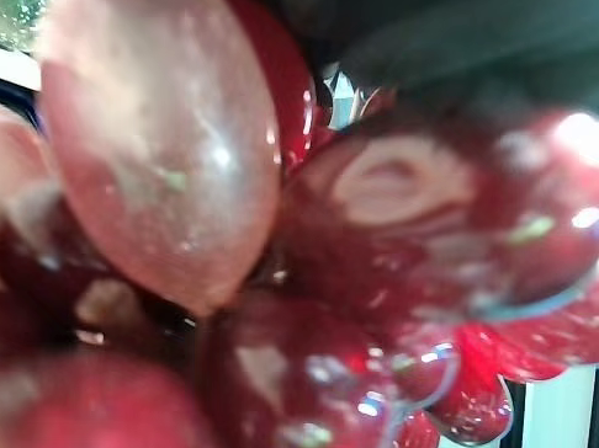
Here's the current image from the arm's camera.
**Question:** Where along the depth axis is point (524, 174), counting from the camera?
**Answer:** 1.9 in.

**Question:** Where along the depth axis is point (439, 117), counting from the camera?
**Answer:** 2.1 in.

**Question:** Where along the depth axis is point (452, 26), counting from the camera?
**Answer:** 2.0 in.

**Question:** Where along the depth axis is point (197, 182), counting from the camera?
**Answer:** 2.3 in.

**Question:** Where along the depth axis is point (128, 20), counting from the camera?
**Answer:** 2.1 in.

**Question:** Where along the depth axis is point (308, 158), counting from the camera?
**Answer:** 2.5 in.

